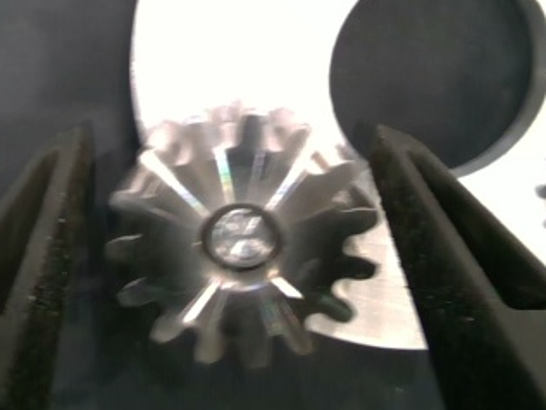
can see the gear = true
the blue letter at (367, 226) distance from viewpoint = not in view
